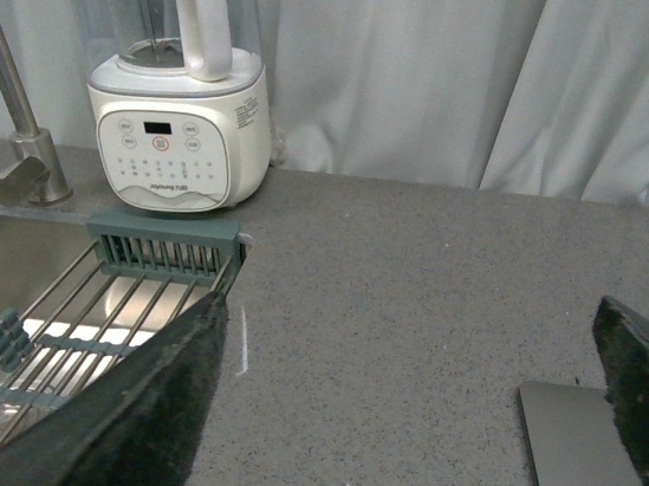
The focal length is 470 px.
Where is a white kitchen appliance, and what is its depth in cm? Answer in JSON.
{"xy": [180, 105], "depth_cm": 52.7}
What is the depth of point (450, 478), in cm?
35.8
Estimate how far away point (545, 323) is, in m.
0.504
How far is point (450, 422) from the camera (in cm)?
39.8
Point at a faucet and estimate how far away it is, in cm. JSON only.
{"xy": [36, 179], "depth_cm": 58.5}
